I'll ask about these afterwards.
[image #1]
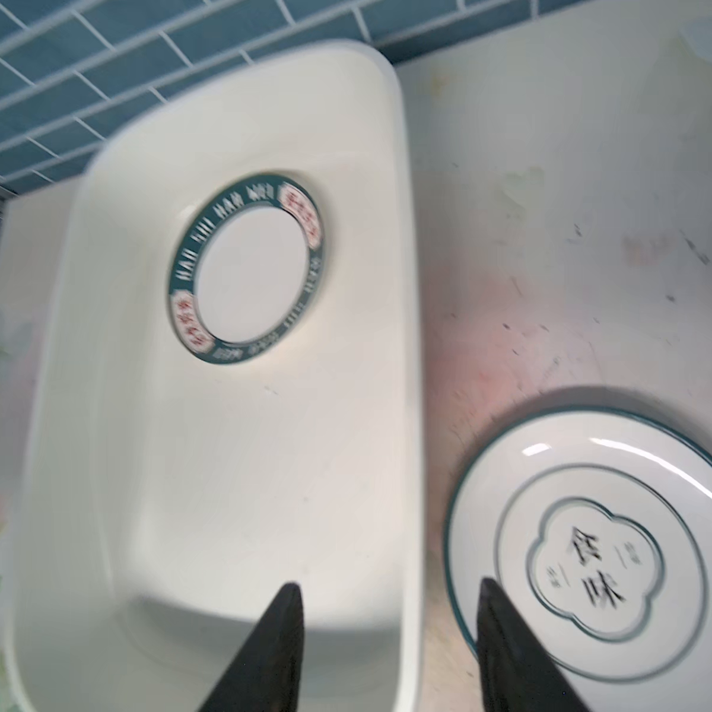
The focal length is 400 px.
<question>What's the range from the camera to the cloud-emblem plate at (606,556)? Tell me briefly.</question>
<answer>Approximately 10 inches.</answer>
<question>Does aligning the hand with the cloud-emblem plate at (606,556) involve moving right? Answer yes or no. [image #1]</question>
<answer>Yes.</answer>
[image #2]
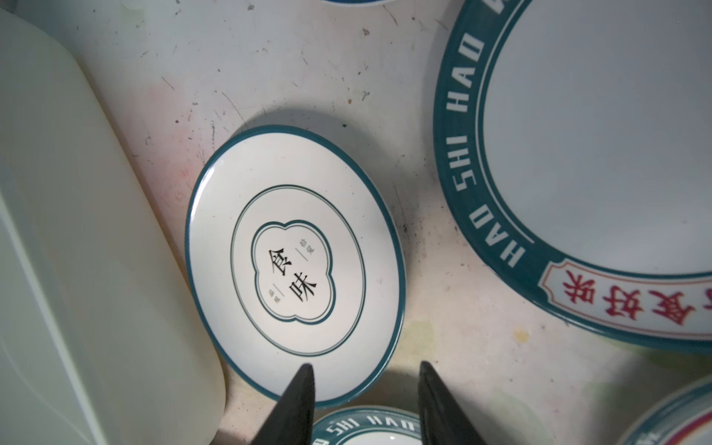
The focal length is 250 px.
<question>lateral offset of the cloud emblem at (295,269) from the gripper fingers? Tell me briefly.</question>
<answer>From here, 2 inches left.</answer>
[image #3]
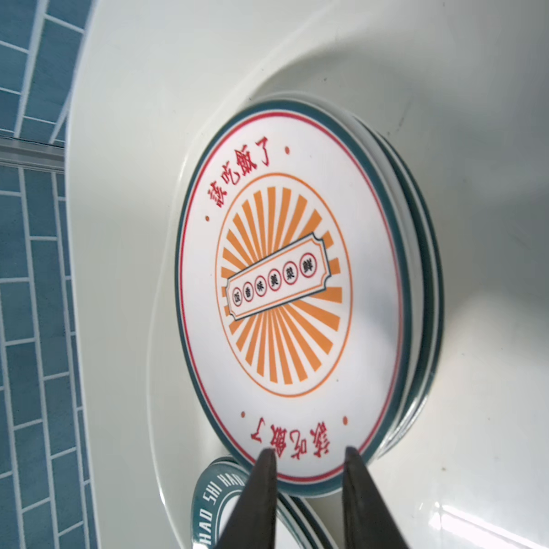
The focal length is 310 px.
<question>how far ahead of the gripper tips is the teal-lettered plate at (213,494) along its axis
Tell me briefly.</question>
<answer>Around 3 inches forward.</answer>
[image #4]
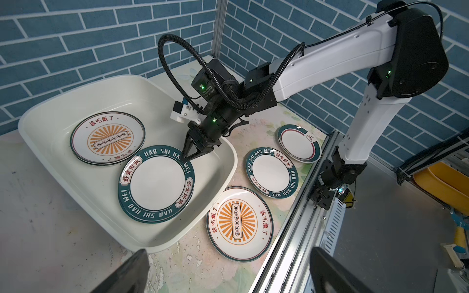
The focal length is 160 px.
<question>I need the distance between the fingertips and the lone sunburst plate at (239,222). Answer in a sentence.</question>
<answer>Distance is 14 inches.</answer>
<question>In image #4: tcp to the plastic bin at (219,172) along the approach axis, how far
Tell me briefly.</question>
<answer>Looks like 14 inches.</answer>
